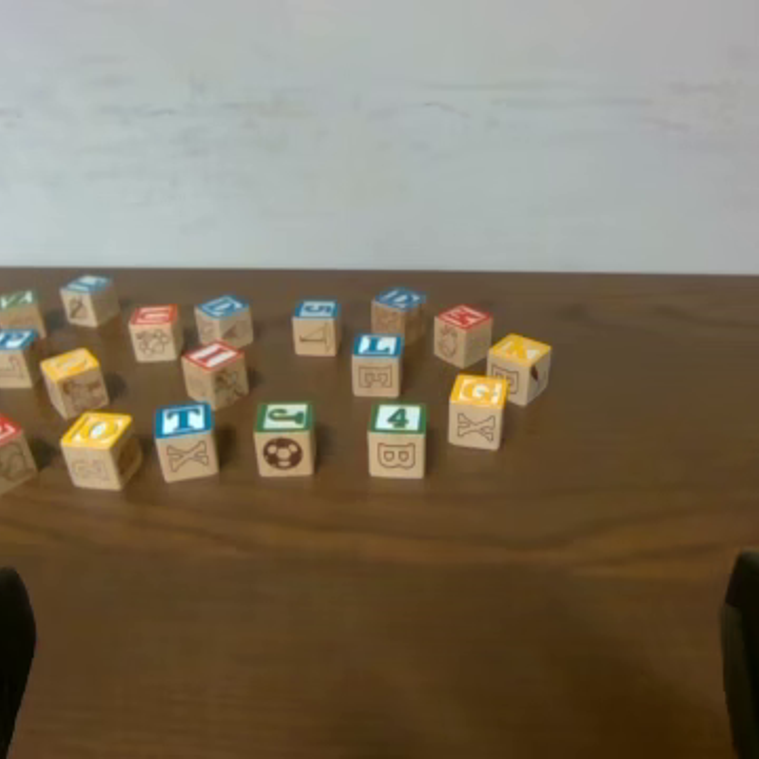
- Looking through the wrist camera, on which side of the gripper would you find the cube at (x=519, y=357): right or left?
= right
- Which of the cube at (x=519, y=357) or the wooden block at (x=186, y=435) would a right-to-left scan of the image pass over second?
= the wooden block
- If a wipe transition reveals the image starting from the left edge, is the gripper revealed before or after the wooden block at (x=186, y=435)?
= after
